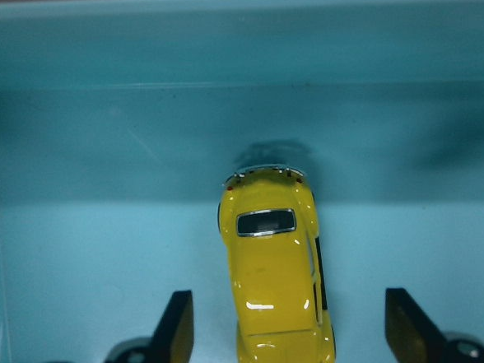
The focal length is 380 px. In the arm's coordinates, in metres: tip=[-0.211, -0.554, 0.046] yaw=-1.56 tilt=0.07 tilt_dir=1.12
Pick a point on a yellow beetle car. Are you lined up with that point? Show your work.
Yellow beetle car: pixel (267, 219)
Spot straight below the gripper: (288, 300)
Gap right in the image ≈ -0.009 m
Gap up in the image ≈ 0.035 m
Image right, in the arm's axes = (cos(yaw), sin(yaw)) = (cos(-1.56), sin(-1.56)) = (0.011, -1.000)
Image up, in the arm's axes = (-sin(yaw), cos(yaw)) = (1.000, 0.011)
Move = gap right * image right + gap up * image up = -0.009 * (0.011, -1.000) + 0.035 * (1.000, 0.011) = (0.035, 0.009) m
Goal = tip + move = (-0.211, -0.554) + (0.035, 0.009) = (-0.176, -0.545) m
Length of the move = sqrt(0.035^2 + 0.009^2) = 0.036 m
Lined up (within 0.02 m)? 0.036 >= 0.02, so no
